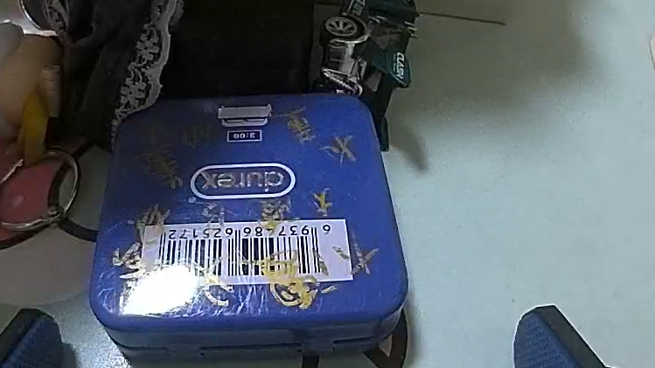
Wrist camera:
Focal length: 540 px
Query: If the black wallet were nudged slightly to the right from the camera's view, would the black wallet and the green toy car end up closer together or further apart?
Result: closer together
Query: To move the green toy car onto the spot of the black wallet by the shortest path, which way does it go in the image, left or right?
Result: left
